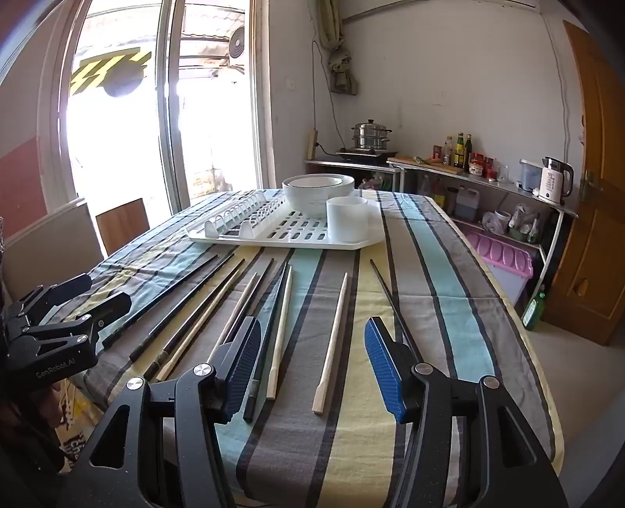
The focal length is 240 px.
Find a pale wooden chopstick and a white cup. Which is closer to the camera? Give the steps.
Pale wooden chopstick: pixel (322, 390), depth ≈ 17.4 cm
White cup: pixel (348, 214), depth ≈ 36.1 cm
Comparison: 17.4 < 36.1
Answer: pale wooden chopstick
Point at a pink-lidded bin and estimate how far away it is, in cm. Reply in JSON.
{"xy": [508, 263], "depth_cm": 101.0}
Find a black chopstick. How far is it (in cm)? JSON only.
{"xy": [140, 350], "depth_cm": 19.8}
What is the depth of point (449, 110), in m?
1.239
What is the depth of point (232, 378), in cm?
7.4
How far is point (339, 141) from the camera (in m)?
1.855
